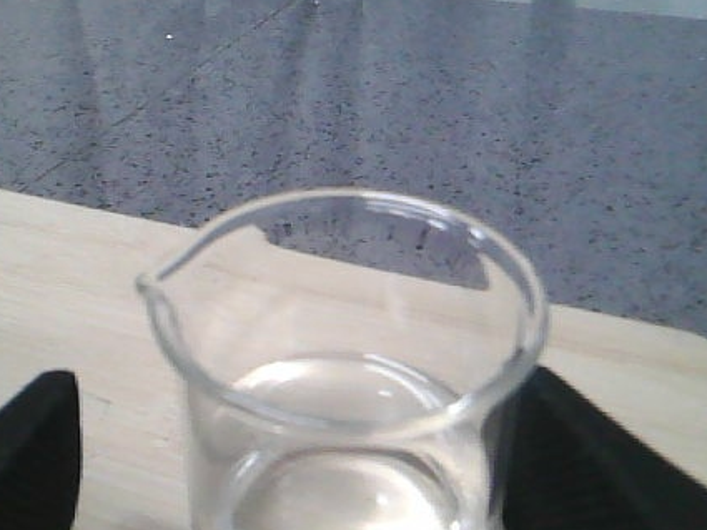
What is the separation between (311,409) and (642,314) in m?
0.11

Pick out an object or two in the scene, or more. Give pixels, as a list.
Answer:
- clear glass beaker (345, 437)

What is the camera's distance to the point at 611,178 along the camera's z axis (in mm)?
299

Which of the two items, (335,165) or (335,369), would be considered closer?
(335,369)

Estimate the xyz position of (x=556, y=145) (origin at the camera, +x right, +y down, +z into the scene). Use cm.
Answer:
(7.9, -4.7, 32.3)

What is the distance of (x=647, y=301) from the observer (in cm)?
23.6

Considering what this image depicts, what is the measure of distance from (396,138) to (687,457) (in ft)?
0.62

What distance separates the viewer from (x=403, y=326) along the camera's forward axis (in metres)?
0.19

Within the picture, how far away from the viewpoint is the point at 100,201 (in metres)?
0.28

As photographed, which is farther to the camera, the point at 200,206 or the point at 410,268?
the point at 200,206

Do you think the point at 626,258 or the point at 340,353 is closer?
the point at 340,353

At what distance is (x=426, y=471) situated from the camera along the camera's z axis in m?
0.15

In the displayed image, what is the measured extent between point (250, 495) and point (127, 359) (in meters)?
0.05

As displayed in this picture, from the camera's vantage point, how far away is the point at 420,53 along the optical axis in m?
0.41

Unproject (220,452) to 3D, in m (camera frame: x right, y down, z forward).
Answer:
(-0.024, 0.034, 0.150)

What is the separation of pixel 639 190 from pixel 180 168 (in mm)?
165

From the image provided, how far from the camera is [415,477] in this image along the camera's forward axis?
14.8 cm

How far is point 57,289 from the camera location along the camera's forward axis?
20.0 cm
